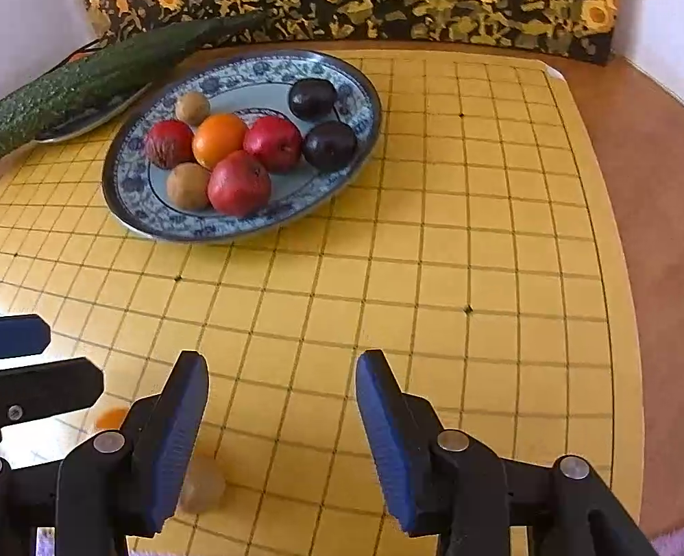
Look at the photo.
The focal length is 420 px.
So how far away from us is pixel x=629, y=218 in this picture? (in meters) 0.199 metres
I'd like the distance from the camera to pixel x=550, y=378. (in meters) 0.160 metres
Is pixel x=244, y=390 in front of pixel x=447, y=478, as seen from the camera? no
